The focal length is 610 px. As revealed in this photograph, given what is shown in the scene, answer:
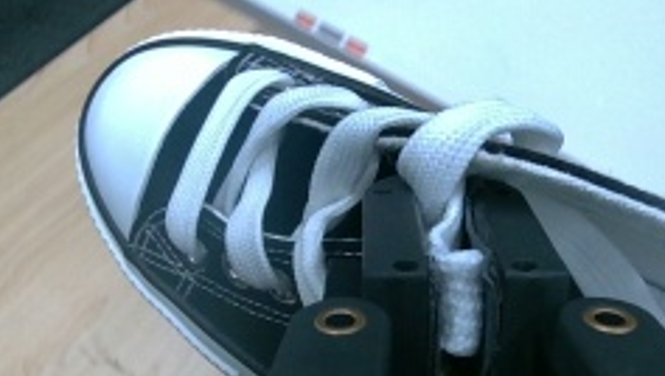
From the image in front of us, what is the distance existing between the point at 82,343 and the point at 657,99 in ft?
1.110

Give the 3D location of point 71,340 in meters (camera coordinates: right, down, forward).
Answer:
(-0.156, 0.093, 0.377)

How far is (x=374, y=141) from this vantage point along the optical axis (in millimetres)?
128

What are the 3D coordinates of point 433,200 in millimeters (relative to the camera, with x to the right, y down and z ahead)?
(19, 2, 112)

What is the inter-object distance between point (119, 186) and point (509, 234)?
0.410 feet

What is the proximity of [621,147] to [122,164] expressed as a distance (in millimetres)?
172

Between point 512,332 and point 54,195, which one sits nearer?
point 512,332

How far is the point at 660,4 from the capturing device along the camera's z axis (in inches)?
10.13

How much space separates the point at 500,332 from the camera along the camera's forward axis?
82 mm

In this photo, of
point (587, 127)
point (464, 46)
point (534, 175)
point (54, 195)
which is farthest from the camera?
point (54, 195)

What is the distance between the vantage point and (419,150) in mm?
113

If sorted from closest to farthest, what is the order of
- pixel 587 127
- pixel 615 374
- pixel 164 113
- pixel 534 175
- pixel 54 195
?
pixel 615 374, pixel 534 175, pixel 164 113, pixel 587 127, pixel 54 195

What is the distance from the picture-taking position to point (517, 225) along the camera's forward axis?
95 millimetres

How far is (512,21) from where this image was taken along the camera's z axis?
0.844 feet

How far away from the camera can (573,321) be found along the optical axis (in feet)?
0.237

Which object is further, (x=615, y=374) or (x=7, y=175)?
(x=7, y=175)

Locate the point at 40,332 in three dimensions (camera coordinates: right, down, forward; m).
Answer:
(-0.176, 0.088, 0.382)

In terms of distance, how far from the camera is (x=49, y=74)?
0.502m

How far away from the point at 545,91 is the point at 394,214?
0.159m

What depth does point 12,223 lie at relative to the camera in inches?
16.83

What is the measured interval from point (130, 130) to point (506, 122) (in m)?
0.112

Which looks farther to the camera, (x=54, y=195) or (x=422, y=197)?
(x=54, y=195)
